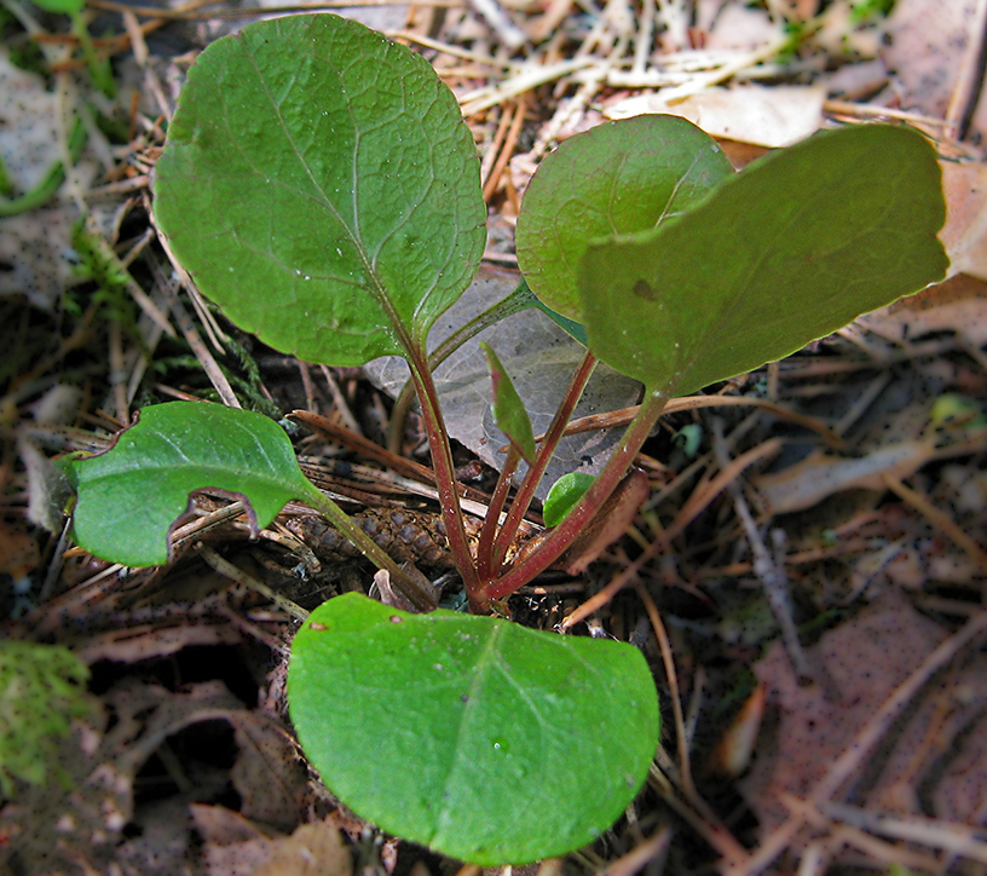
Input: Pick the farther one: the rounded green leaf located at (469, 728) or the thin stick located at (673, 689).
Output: As for the rounded green leaf located at (469, 728) and the thin stick located at (673, 689), the farther away is the thin stick.
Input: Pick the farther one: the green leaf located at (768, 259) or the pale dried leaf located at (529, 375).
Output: As for the green leaf located at (768, 259) and the pale dried leaf located at (529, 375), the farther away is the pale dried leaf.
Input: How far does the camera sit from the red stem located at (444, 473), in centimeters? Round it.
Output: Seen from the camera, the red stem located at (444, 473) lies at a depth of 10 cm.
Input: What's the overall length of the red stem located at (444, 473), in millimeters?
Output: At full length, the red stem located at (444, 473) measures close to 26 mm.
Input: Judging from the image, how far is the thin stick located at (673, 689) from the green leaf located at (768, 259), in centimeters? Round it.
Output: Between the thin stick located at (673, 689) and the green leaf located at (768, 259), the distance is 4 cm.
